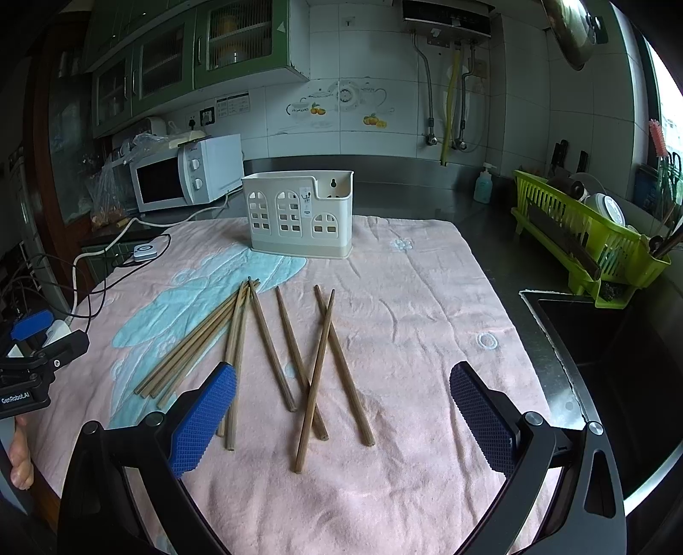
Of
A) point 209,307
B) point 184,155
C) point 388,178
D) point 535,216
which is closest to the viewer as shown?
point 209,307

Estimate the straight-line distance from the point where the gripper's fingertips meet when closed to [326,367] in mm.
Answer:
144

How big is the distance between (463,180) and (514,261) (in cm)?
69.0

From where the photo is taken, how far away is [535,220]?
0.514 metres

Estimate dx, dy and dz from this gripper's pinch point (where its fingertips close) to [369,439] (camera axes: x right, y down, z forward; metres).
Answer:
(0.023, 0.090, 0.067)

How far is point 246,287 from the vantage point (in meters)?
0.380

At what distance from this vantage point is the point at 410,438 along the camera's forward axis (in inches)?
7.72

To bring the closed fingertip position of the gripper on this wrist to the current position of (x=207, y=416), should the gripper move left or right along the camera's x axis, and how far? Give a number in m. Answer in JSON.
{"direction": "left", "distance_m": 0.050}

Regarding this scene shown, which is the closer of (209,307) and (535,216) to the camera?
(209,307)

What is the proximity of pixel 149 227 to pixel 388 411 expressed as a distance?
37.72 inches

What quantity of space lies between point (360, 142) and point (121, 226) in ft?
3.608

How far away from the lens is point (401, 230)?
1.842 feet

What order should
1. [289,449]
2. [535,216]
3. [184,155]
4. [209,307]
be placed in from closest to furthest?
[289,449], [209,307], [535,216], [184,155]

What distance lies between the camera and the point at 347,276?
408 mm

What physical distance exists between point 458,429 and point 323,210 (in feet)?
1.182

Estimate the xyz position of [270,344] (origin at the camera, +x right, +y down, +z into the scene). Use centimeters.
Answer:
(-7.9, 6.0, 28.5)

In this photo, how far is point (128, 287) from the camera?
395 mm

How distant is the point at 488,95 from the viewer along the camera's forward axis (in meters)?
0.764

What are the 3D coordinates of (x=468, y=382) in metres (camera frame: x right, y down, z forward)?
(0.049, 0.035, 0.087)

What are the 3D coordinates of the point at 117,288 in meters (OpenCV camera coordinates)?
(-0.452, -0.004, 0.390)

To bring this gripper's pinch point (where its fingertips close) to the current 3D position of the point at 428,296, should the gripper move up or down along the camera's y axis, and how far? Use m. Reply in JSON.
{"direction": "up", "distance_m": 0.027}

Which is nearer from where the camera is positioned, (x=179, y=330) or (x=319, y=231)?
(x=179, y=330)

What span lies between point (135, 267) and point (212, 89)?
76.9 cm

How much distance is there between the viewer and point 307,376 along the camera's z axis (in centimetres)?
25.7

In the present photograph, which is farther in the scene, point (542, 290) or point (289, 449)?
point (542, 290)

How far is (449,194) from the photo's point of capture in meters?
0.952

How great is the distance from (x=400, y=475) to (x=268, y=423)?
4.87 inches
